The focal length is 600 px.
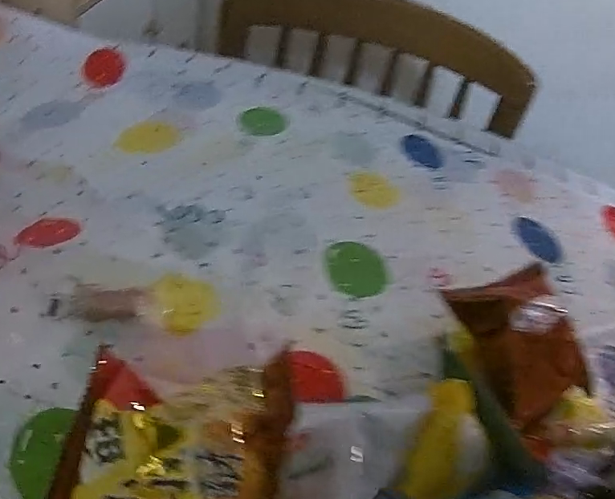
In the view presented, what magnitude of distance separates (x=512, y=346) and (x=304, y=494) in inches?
5.54

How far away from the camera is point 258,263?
345 mm

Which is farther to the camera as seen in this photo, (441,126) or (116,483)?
(441,126)

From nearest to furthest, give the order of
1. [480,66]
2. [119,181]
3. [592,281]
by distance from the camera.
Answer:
[119,181] < [592,281] < [480,66]

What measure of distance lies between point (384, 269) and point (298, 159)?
4.72 inches

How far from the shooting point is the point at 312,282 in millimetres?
348

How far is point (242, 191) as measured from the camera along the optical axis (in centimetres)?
40.1

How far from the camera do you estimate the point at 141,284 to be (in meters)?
0.309

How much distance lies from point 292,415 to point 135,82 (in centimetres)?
36.7

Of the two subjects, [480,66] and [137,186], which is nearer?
[137,186]

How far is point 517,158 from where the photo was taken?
543 millimetres

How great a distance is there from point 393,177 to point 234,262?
17.2 centimetres

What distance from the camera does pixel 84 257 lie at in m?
0.314

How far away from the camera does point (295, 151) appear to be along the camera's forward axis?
457 millimetres

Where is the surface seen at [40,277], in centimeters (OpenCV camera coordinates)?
(-14.1, 1.2, 29.5)

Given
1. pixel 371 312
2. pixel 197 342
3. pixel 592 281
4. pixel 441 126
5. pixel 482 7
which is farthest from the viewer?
pixel 482 7

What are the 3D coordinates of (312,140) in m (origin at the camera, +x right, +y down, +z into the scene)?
(0.006, -0.087, 0.473)

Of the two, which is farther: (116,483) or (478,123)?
(478,123)

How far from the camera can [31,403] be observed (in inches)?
9.54

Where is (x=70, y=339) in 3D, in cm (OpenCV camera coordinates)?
(-11.6, 4.3, 27.4)

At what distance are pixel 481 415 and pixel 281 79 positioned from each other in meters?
0.371

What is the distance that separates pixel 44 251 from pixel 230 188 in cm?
13.9

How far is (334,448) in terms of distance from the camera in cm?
23.3
